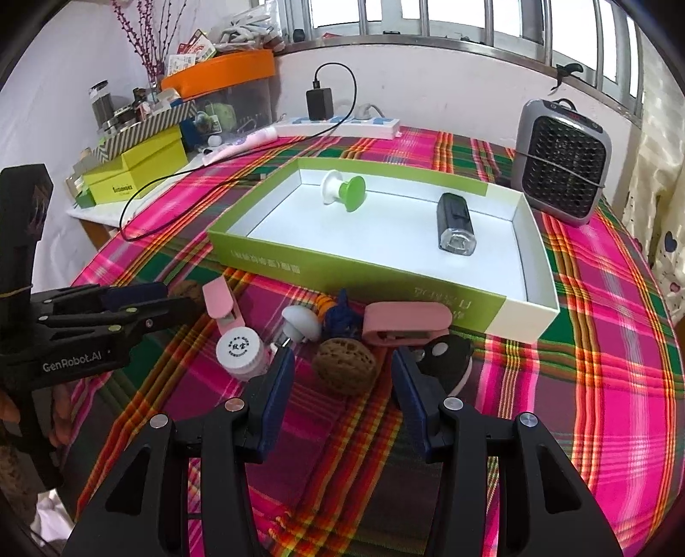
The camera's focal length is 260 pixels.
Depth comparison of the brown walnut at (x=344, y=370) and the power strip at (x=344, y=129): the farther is the power strip.
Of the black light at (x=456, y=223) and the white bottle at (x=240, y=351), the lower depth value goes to the white bottle.
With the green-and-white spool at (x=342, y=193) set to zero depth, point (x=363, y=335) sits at -3 inches.
